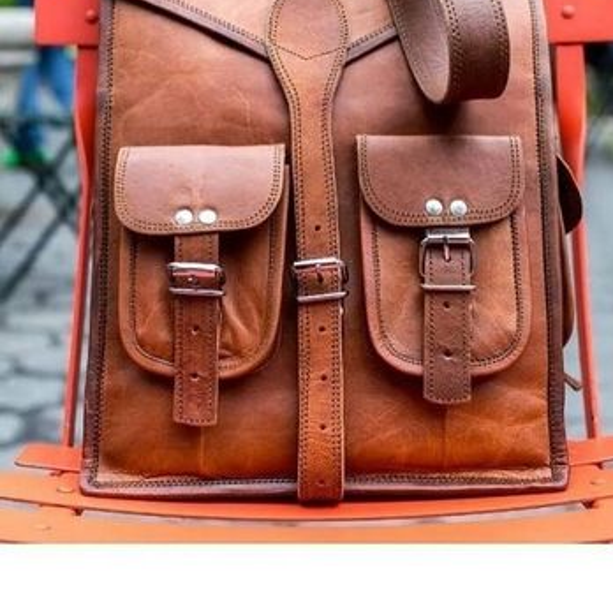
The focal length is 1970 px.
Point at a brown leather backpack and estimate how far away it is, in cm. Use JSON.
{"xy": [324, 194], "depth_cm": 126.6}
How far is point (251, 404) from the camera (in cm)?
126.6
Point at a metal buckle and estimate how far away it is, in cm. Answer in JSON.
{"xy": [446, 243], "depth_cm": 126.0}
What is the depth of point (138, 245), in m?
1.259
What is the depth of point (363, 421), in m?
1.270
